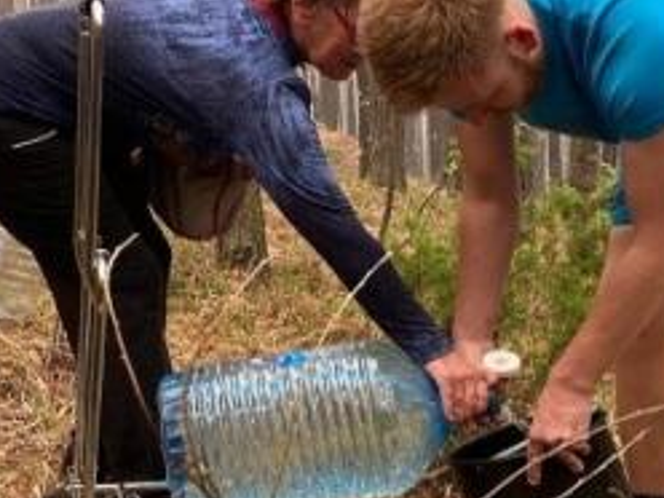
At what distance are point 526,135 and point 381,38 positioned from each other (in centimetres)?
451

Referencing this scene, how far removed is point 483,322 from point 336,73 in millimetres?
613

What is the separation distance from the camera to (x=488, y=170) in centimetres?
298

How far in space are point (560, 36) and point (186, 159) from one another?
103 cm

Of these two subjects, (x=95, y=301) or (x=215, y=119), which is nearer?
(x=95, y=301)

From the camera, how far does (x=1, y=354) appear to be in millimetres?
4934

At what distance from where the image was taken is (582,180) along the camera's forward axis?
9551 millimetres

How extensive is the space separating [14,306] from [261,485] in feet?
5.37

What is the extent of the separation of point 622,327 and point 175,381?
984mm

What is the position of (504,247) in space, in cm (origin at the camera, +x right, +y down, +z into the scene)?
(38, 0, 304)

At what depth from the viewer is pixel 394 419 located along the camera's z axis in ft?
10.4

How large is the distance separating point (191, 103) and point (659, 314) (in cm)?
114

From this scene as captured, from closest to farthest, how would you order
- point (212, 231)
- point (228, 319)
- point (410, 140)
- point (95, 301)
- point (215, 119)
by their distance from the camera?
point (95, 301) → point (215, 119) → point (212, 231) → point (228, 319) → point (410, 140)

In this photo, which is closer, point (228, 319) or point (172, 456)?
point (172, 456)

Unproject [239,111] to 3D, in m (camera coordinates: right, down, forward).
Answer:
(-0.18, -0.27, 2.78)

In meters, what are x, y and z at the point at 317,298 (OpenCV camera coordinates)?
(-0.07, 0.23, 6.48)

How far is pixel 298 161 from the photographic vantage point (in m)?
2.68

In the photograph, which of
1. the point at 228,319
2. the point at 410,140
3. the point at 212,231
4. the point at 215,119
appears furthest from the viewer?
the point at 410,140

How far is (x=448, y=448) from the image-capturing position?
121 inches

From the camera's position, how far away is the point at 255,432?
3.22 m

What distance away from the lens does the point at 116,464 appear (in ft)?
10.5

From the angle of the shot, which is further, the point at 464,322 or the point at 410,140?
the point at 410,140

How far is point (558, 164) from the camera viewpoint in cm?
2567
